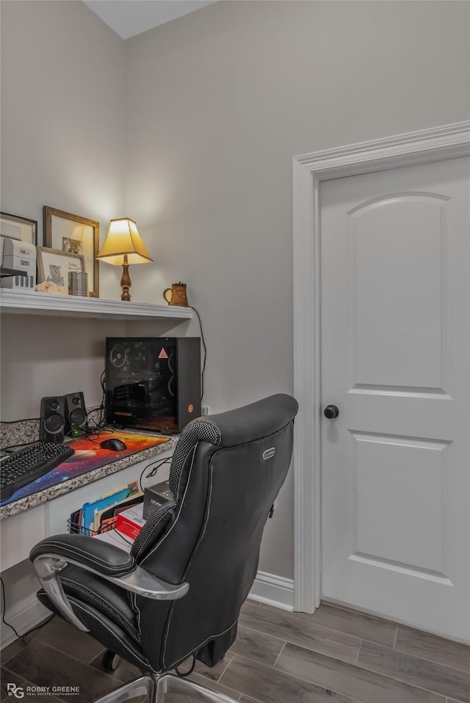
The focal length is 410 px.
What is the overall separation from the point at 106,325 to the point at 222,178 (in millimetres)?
1031

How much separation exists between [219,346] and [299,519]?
3.03 feet

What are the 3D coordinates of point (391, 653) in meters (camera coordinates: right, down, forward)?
(0.63, 1.22, 1.67)

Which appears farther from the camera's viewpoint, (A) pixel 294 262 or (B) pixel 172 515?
(A) pixel 294 262

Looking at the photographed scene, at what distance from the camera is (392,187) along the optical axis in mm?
1823

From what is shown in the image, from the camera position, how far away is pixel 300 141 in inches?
75.9

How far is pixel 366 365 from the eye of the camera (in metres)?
1.90

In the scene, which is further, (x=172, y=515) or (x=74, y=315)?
(x=74, y=315)

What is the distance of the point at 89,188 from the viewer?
224cm

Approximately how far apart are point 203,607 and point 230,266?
1.52 m

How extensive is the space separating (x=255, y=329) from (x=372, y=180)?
2.83 ft

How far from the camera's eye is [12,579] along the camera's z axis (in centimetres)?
178

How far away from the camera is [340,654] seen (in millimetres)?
1663

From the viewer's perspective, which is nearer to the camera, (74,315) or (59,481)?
(59,481)

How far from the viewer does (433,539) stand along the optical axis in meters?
1.78

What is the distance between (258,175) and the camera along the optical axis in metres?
2.03

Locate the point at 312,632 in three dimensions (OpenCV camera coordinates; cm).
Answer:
(34, 122, 179)

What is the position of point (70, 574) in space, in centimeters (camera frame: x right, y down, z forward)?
(-47, 64, 118)

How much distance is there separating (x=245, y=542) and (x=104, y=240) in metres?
1.81

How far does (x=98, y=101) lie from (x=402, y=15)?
1.55m

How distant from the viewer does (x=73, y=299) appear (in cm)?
163

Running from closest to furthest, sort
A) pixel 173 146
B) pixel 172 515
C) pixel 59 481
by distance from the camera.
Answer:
1. pixel 172 515
2. pixel 59 481
3. pixel 173 146

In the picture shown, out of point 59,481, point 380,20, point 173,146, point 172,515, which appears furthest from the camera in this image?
point 173,146
